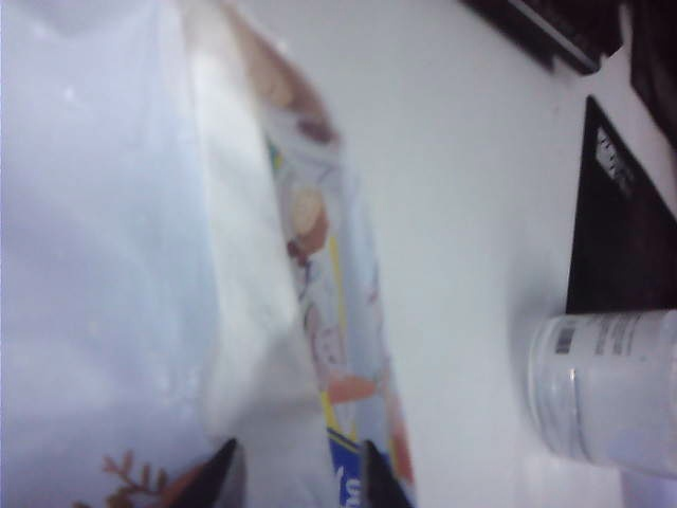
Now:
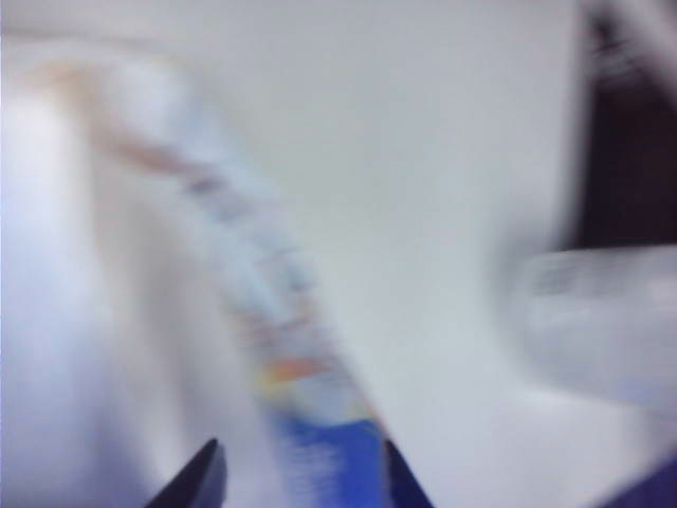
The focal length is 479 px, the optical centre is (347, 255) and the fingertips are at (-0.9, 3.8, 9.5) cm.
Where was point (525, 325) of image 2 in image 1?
[535, 386]
